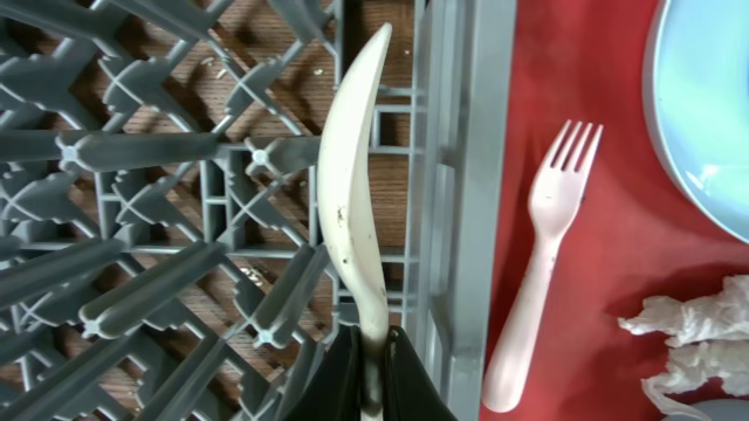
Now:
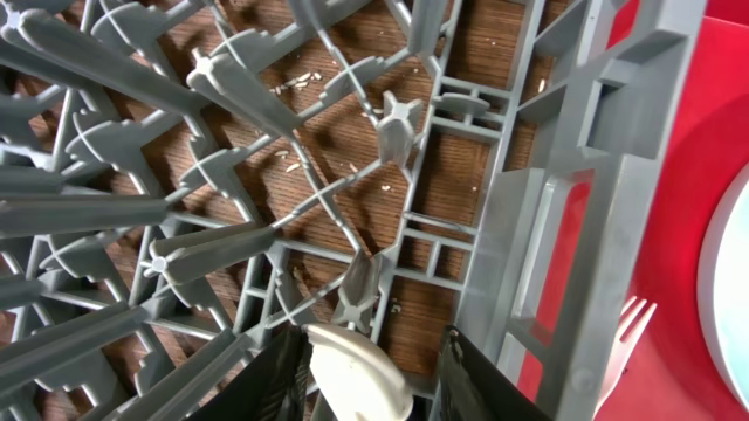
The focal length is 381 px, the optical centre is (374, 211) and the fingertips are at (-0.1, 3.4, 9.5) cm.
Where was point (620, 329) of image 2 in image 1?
[570, 156]
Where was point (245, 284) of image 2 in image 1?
[203, 195]
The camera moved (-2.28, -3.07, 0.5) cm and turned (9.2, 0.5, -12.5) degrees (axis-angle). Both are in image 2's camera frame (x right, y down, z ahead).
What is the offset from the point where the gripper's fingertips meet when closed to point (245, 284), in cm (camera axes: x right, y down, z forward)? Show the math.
Same point in image 1: (203, 195)
Lens distortion: small
With the camera's turn undone = (203, 195) rotated by (-9.2, -0.5, 12.5) degrees = (200, 219)
Shift in y = 219 - 284 = -65 px
Pixels from centre = 219 - 211 = 8 px
Depth = (focal length * move down - pixels from centre * move ahead) / shift = (381 * (-3.07) - 8 * 0.5) / (-65) = (-1169.67 - 4) / (-65) = -1173.67 / (-65) = 18.1 cm
Right of the camera = (x - centre x) * depth / focal length = (245 - 374) * 18.1 / 381 = -6.1 cm
Down from the camera = (y - centre y) * depth / focal length = (284 - 211) * 18.1 / 381 = 3.5 cm
Offset = (right, down, depth) - fingertips = (-6.1, 3.5, 18.1) - (-0.1, 3.4, 9.5) = (-6.0, 0.1, 8.6) cm
Between the fingers? no
